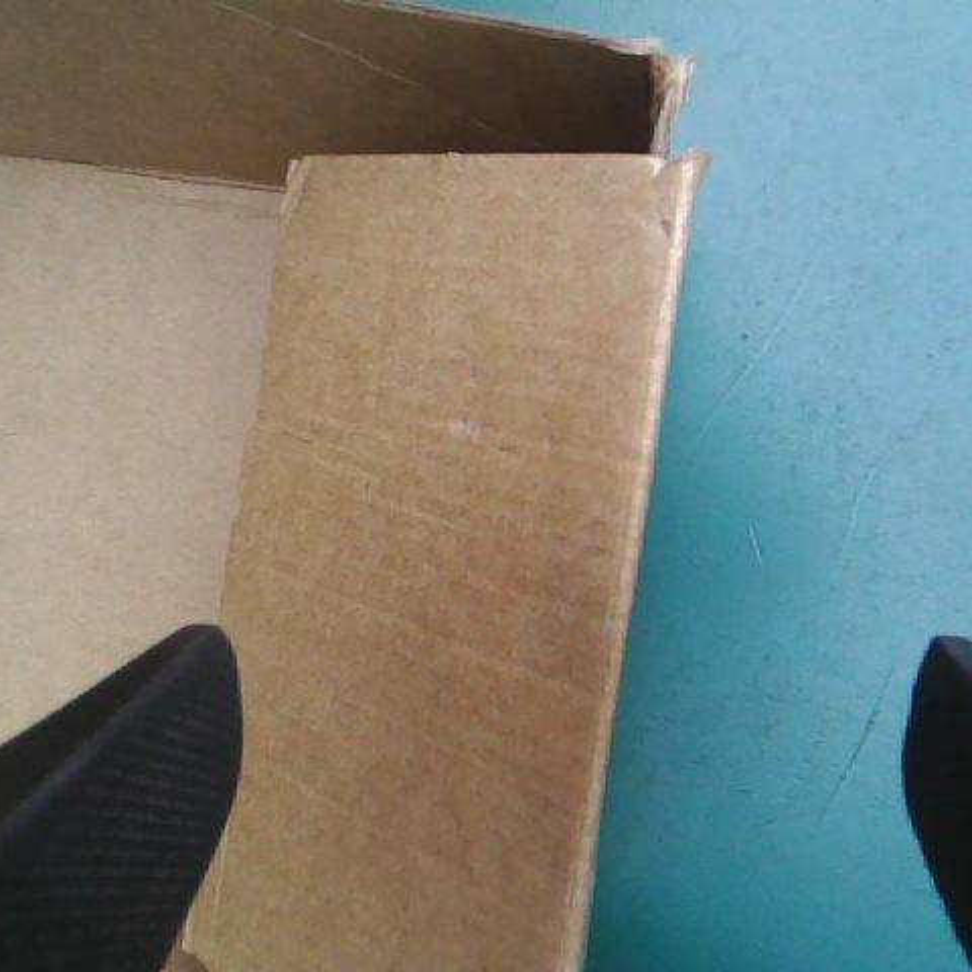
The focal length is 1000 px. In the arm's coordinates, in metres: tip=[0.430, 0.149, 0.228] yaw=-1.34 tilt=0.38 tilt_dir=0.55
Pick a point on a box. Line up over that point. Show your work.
Box: at (298, 284)
Going straight down, the gripper lands at: (596, 653)
Gap right in the picture ≈ -0.062 m
Gap up in the picture ≈ 0.062 m
Picture right, in the arm's axes = (cos(yaw), sin(yaw)) = (cos(-1.34), sin(-1.34)) = (0.229, -0.973)
Picture up, in the arm's axes = (-sin(yaw), cos(yaw)) = (0.973, 0.229)
Move = gap right * picture right + gap up * picture up = -0.062 * (0.229, -0.973) + 0.062 * (0.973, 0.229) = (0.046, 0.075) m
New position = tip + move = (0.430, 0.149) + (0.046, 0.075) = (0.476, 0.224) m
Distance to move = sqrt(0.046^2 + 0.075^2) = 0.088 m
Lined up to begin with (within 0.02 m)? 0.088 >= 0.02, so no
